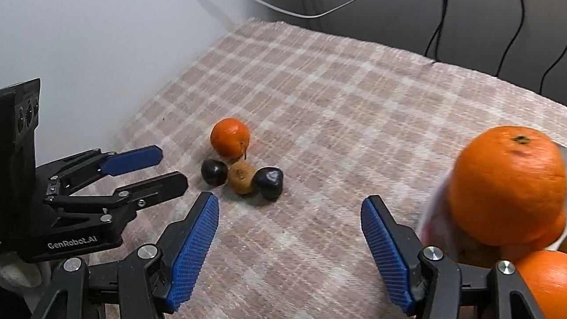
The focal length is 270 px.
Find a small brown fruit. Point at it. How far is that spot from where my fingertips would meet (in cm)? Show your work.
Where the fingertips would meet: at (290, 204), depth ≈ 12.9 cm
Small brown fruit: at (240, 176), depth ≈ 22.0 cm
Forward = object depth - fingertip depth = 22.0 - 12.9 = 9.1 cm
Right of the fingertips ≈ -4.0 cm
Down from the fingertips ≈ 0.2 cm
Straight-line distance = sqrt(forward^2 + right^2 + down^2) = sqrt(9.1^2 + (-4.0)^2 + 0.2^2) = 9.9 cm
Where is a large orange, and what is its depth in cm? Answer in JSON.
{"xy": [507, 186], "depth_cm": 9.3}
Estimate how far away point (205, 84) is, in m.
0.362
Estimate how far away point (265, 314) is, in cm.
15.5
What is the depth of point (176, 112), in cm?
34.0
